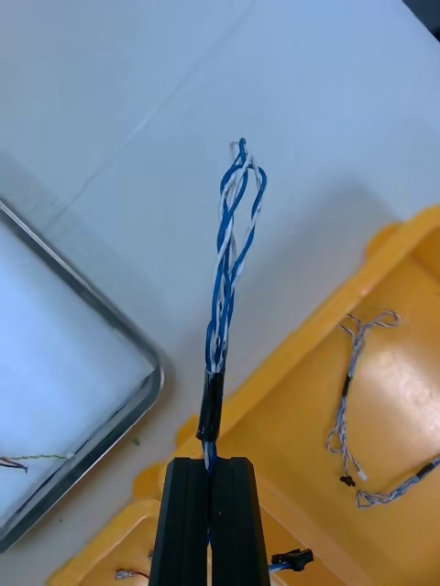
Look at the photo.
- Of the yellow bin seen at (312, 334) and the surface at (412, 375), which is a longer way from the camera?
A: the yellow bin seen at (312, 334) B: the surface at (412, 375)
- B
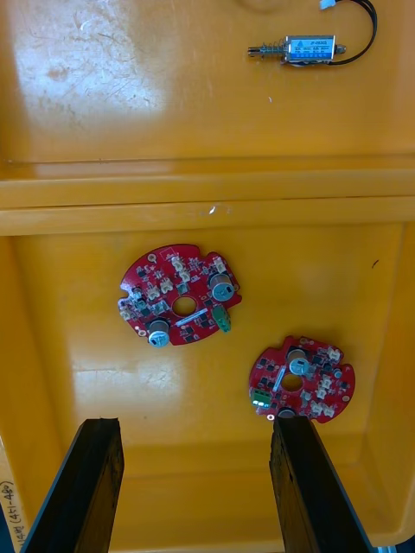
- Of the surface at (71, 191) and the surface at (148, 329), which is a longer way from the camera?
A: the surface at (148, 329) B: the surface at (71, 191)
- A
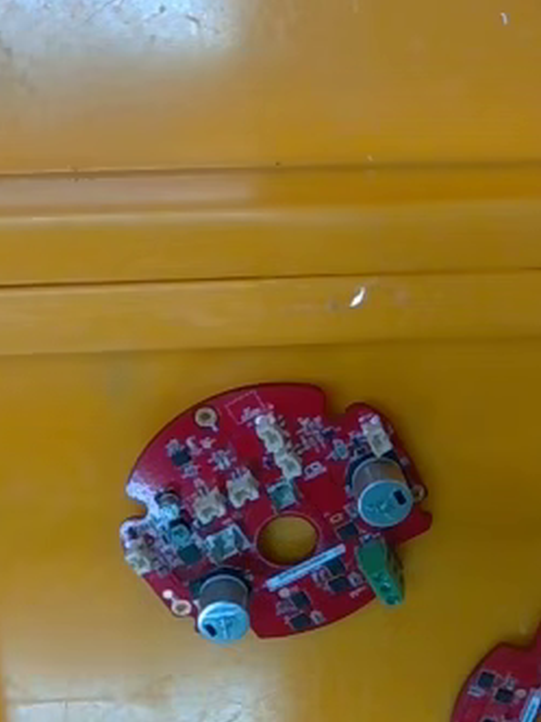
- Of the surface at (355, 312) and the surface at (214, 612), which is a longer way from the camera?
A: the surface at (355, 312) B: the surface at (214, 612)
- B
